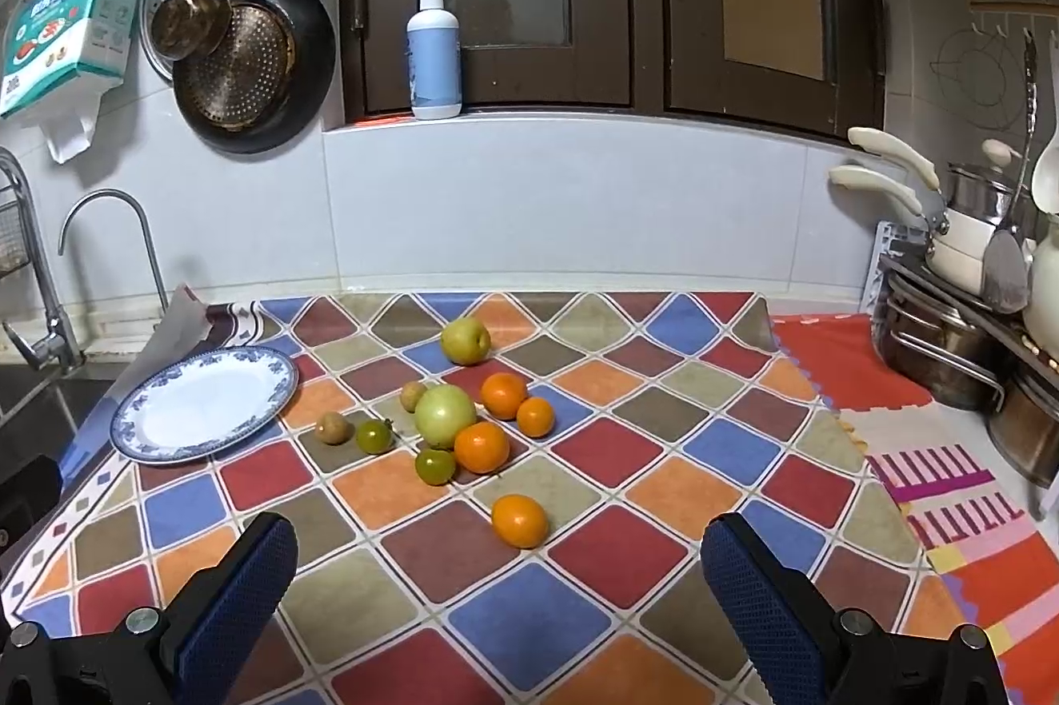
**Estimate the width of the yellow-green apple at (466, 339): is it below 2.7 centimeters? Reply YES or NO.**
NO

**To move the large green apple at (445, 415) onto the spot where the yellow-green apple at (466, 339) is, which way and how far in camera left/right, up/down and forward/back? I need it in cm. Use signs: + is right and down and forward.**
[+0.9, -6.4, +11.6]

